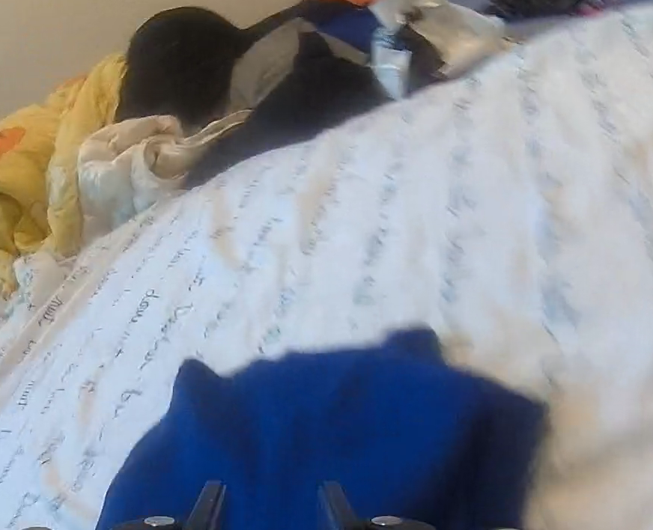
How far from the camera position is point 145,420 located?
398 millimetres

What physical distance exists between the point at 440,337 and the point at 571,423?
0.343ft

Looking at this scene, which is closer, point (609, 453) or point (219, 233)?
point (609, 453)

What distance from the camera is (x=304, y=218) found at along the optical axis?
0.529m

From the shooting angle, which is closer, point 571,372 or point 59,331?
point 571,372

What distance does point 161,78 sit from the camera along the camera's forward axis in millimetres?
954

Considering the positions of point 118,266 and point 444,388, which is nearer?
point 444,388

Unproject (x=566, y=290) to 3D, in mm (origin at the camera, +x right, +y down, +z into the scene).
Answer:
(137, 10, 299)

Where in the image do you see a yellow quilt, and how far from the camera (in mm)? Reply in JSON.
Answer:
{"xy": [34, 177], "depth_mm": 931}

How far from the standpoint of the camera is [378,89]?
2.484 feet

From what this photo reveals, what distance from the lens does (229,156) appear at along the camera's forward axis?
800mm

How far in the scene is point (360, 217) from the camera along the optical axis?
0.480m

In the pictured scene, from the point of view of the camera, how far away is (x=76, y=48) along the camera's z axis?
1.972 metres

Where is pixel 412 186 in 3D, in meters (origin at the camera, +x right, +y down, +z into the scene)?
(0.074, -0.069, 0.478)

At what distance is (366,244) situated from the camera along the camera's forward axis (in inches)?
17.40

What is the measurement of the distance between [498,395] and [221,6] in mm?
2158

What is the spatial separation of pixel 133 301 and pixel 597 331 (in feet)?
1.558

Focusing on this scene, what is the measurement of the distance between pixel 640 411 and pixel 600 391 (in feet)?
0.077
